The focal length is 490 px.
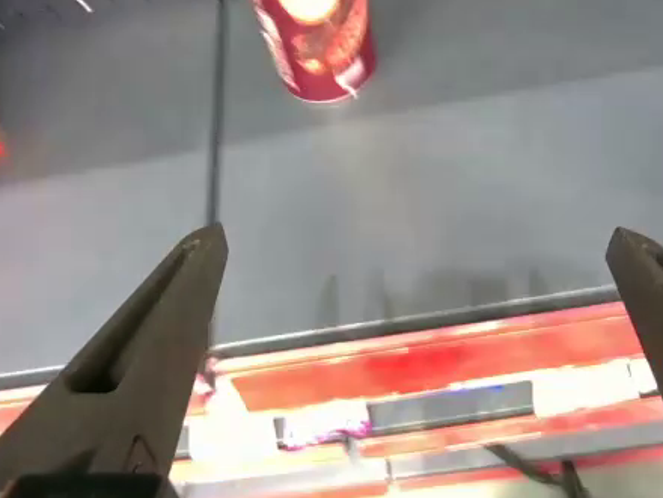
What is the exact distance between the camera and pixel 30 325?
0.291m

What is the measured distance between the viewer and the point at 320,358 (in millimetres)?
242

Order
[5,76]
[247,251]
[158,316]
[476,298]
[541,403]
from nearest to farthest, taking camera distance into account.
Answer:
1. [158,316]
2. [476,298]
3. [247,251]
4. [5,76]
5. [541,403]

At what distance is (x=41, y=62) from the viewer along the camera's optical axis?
0.407m

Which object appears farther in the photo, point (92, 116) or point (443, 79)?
point (92, 116)

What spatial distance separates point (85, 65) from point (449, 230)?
30.9 centimetres

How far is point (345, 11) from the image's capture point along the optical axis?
0.263 meters

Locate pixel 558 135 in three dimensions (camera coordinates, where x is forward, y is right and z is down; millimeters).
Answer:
(271, 130, -65)

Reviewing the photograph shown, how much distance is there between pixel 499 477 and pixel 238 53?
3.109ft

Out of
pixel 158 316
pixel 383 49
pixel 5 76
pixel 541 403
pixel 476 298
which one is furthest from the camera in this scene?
pixel 541 403

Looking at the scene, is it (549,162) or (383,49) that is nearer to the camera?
(549,162)

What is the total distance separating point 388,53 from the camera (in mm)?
330

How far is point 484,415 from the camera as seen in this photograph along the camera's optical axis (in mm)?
572

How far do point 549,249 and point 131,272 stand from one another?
0.752 feet

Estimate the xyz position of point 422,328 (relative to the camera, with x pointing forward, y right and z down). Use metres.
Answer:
(0.236, 0.045, 0.039)

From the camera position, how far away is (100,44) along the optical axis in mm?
402

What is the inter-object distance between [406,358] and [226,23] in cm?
28.7

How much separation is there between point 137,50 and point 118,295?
203 mm

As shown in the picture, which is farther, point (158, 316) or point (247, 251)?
point (247, 251)

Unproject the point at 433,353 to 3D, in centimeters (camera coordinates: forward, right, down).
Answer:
(23.6, 5.0, 5.2)

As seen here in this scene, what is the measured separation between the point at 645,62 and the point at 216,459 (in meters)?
0.602

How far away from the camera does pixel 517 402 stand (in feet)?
1.866

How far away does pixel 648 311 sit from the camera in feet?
0.337
